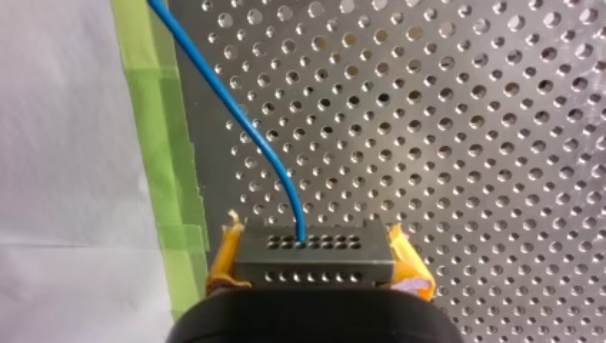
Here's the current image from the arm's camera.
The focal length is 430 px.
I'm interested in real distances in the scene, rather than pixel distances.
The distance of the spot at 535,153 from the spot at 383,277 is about 9.1 inches.
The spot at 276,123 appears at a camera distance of 12.1 inches.
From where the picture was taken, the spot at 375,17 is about 10.6 inches away.
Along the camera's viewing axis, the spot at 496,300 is 13.7 inches out.
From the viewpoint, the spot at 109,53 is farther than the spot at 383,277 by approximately 7.8 inches.
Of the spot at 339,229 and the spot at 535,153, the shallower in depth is the spot at 339,229.
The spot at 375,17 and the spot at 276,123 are 3.8 inches apart.
